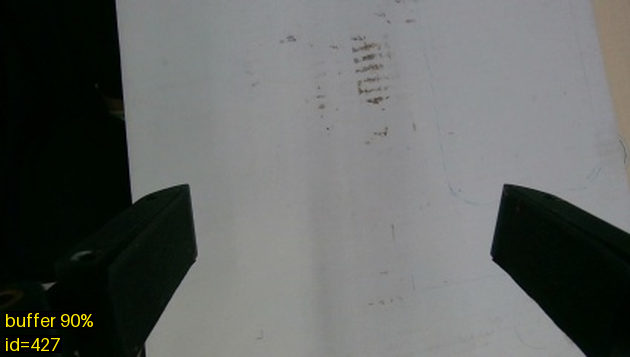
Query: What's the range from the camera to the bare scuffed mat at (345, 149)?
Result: ~12.5in
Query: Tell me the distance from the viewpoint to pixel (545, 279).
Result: ~3.0in
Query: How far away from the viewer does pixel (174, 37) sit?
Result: ~12.2in
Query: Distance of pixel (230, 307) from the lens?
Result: ~11.7in
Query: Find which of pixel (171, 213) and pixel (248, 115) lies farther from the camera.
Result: Pixel (248, 115)
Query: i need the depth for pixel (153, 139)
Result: ~11.9in
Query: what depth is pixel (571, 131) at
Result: ~13.5in
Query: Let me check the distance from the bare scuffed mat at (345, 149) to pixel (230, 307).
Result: ~7.2in
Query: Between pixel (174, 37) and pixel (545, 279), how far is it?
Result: ~13.4in
